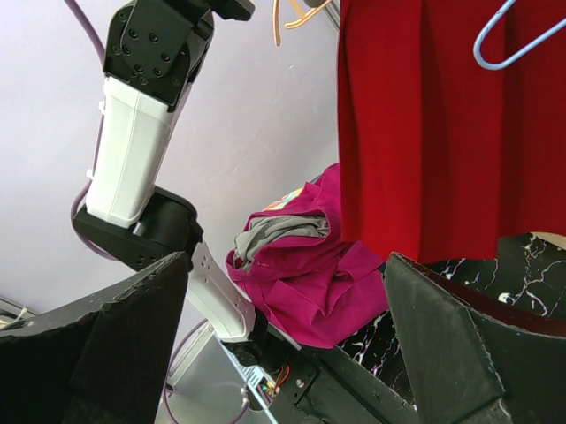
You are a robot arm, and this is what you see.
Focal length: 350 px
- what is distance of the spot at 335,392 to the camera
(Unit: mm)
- Approximately 553 millimeters
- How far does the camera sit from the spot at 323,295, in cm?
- Approximately 50.0 centimeters
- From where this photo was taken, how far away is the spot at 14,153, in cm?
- Approximately 66.5 centimeters
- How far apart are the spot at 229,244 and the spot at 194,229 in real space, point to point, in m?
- Approximately 0.475 meters
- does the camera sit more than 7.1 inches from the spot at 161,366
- No
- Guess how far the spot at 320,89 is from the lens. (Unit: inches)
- Approximately 37.6 inches
